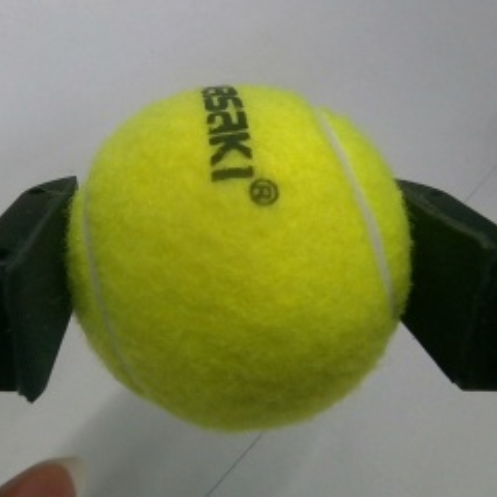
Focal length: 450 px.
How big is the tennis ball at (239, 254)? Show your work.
Physical span ≈ 6.6 cm
Edge pixels: (239, 88), (239, 429)
Apparent span = 429 - 88 = 341 px
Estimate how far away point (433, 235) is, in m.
0.09
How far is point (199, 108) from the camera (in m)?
0.09
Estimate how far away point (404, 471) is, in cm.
18.1
